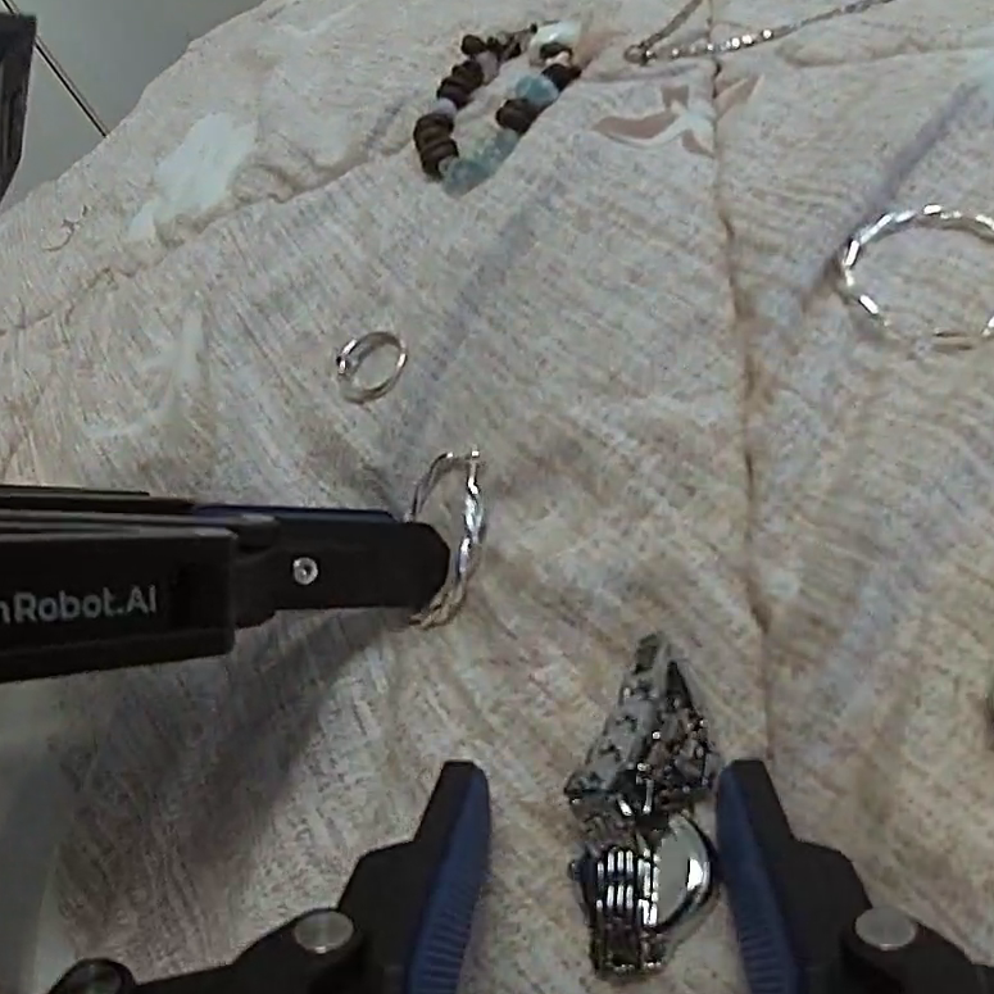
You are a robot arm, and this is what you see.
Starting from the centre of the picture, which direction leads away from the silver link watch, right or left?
left
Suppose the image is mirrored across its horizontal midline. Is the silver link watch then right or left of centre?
right
